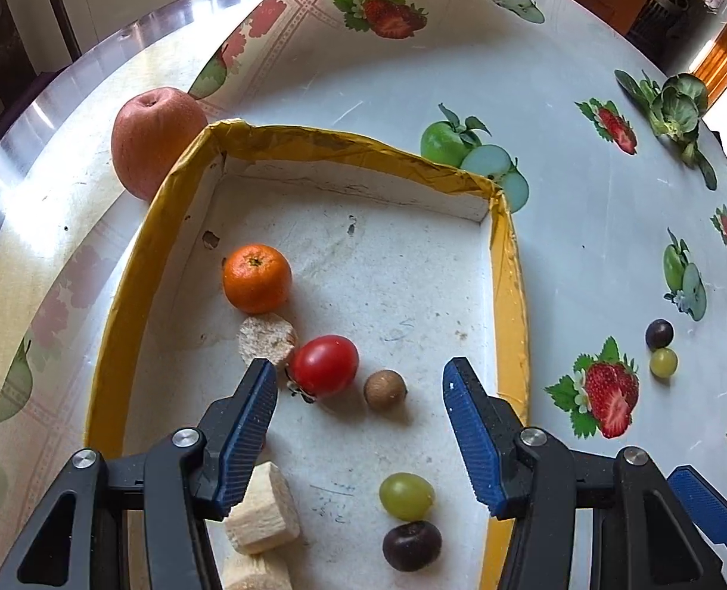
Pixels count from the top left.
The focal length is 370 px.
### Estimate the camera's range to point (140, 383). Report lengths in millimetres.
approx. 154 millimetres

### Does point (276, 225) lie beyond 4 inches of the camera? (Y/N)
Y

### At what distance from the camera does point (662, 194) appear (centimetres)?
approx. 27.8 centimetres

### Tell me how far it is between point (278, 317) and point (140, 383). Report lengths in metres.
approx. 0.080 metres

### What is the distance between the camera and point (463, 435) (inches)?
approx. 3.7 inches

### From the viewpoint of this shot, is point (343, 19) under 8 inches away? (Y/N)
N

